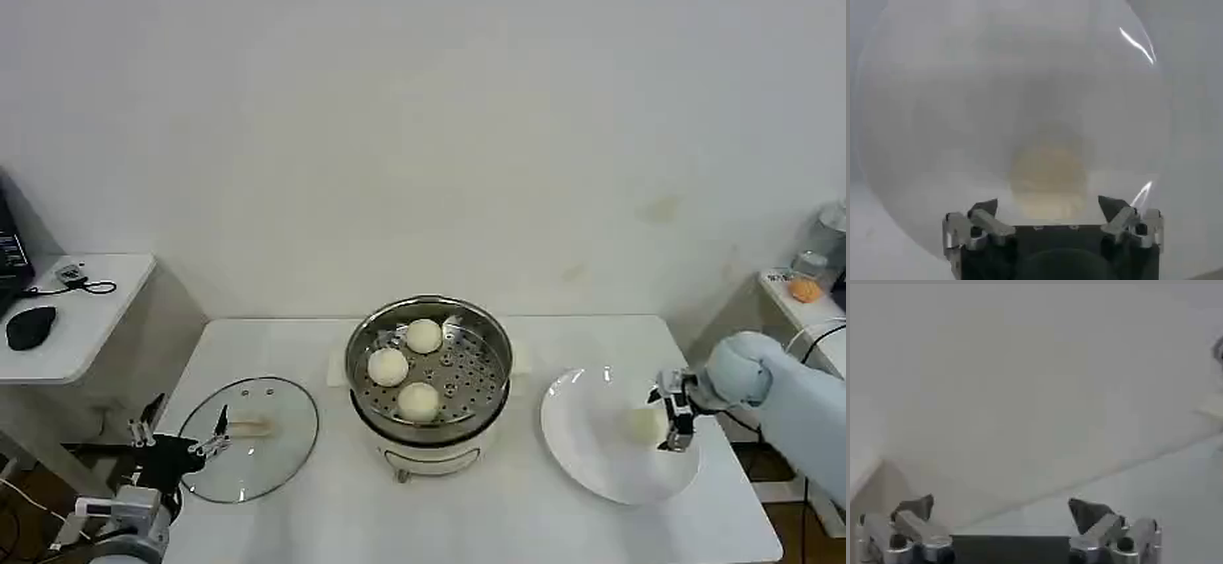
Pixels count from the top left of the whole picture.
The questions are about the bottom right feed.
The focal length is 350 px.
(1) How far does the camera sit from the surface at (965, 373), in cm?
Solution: The depth is 60.7 cm.
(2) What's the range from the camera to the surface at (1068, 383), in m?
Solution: The camera is 0.632 m from the surface at (1068, 383).
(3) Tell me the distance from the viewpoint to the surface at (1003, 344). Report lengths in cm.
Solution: It's roughly 59.8 cm from the lens.
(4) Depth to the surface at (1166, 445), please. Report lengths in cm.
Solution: I'd say 68.4 cm.
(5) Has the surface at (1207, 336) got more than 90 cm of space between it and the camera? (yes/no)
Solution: no
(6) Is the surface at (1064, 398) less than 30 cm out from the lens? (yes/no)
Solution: no
